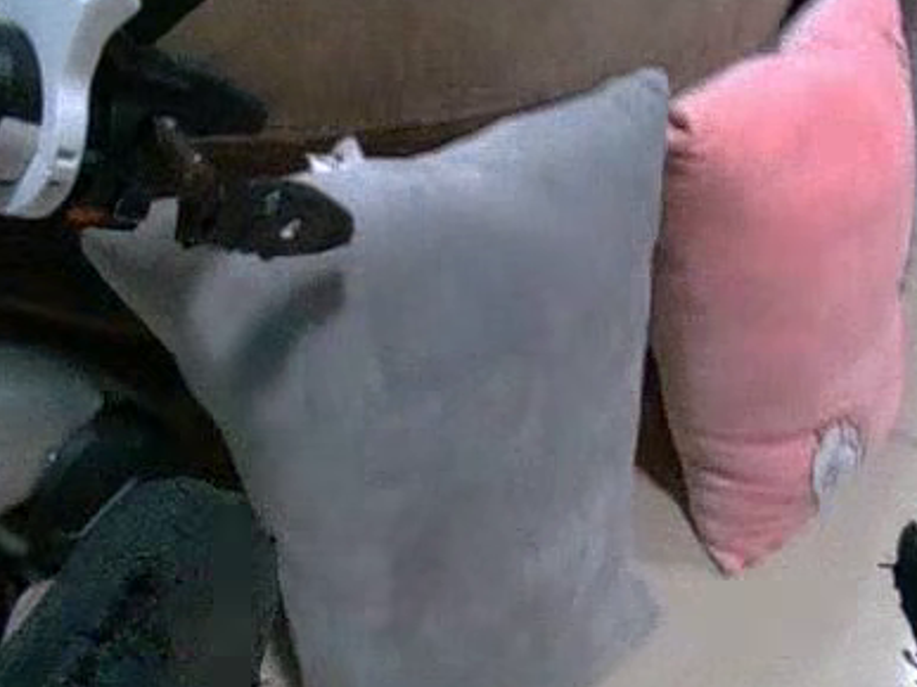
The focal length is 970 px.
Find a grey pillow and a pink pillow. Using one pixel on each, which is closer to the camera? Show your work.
Grey pillow: pixel (434, 406), depth ≈ 44.8 cm
Pink pillow: pixel (790, 292), depth ≈ 61.2 cm
Compare the depths: 44.8 < 61.2
Answer: grey pillow
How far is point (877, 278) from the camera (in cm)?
66.3
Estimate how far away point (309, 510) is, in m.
0.462
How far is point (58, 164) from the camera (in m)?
0.287
